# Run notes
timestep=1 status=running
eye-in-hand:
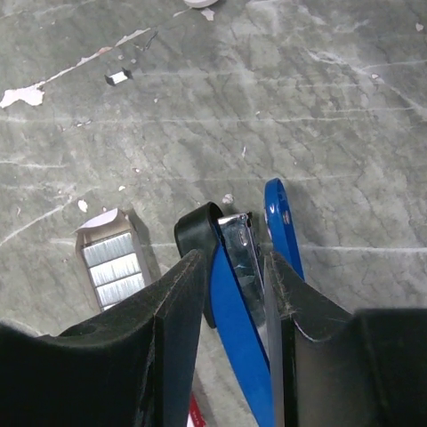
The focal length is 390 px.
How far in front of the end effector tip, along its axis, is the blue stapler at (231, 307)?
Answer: 1.3 centimetres
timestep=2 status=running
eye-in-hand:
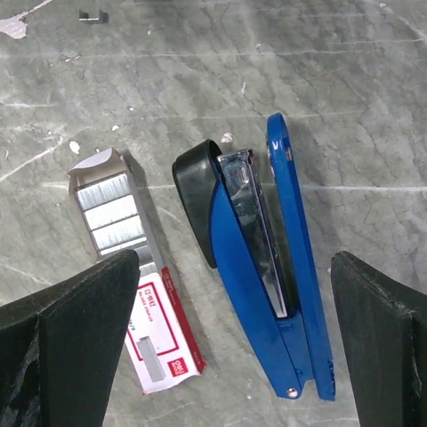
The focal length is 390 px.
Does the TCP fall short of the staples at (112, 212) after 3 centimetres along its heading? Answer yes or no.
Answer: yes
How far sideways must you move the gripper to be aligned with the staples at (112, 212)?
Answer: 7.6 centimetres left
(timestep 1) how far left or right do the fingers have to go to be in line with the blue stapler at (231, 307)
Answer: 0.4 centimetres left
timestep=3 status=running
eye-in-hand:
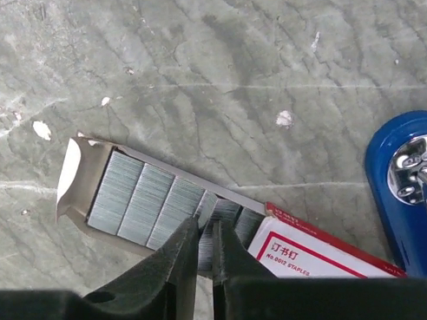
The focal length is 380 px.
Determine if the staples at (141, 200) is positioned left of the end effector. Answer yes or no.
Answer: yes
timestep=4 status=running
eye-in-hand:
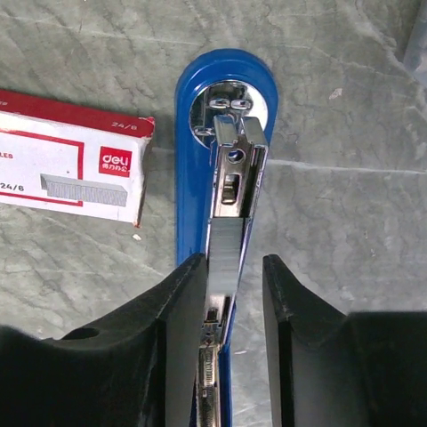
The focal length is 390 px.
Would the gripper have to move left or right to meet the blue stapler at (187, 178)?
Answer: left
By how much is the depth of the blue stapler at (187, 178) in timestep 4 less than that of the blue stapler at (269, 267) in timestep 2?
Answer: 5.1 centimetres
